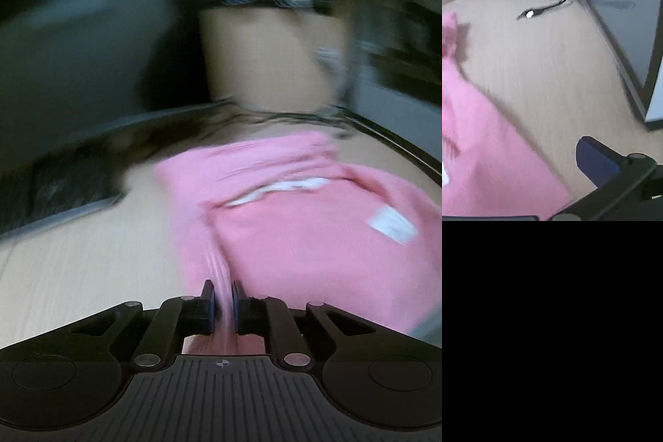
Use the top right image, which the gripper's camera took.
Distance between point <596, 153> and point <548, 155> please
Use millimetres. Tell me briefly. Around 136 millimetres, point to point.
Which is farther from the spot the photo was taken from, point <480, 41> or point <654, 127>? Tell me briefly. Point <480, 41>, I'd say.
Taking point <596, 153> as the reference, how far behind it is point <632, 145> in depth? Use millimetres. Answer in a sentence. Point <632, 145> sits 137 millimetres further back.
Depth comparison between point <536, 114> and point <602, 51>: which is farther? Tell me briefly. Point <602, 51>, by depth.
